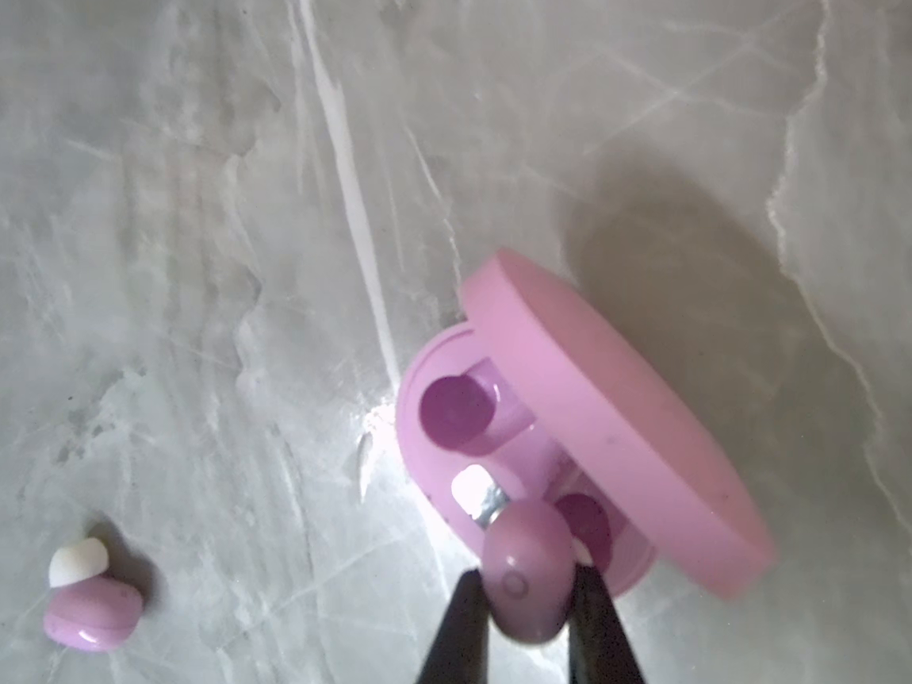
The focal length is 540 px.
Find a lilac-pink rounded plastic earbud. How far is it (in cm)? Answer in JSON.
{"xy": [528, 541], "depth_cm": 8.7}
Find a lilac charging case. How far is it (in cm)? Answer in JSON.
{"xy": [528, 392], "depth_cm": 6.8}
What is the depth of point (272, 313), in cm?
13.0
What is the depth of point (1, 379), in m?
0.146
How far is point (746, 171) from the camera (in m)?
0.110
